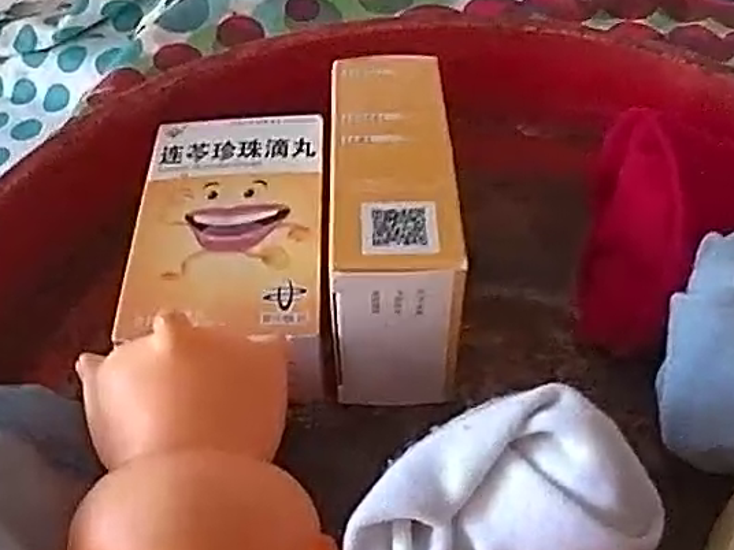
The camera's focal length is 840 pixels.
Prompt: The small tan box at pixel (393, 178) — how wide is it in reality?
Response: 2.9 centimeters

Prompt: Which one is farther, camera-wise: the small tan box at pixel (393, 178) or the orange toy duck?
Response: the small tan box

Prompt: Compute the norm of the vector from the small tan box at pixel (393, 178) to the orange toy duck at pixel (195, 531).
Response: 9.6 centimeters

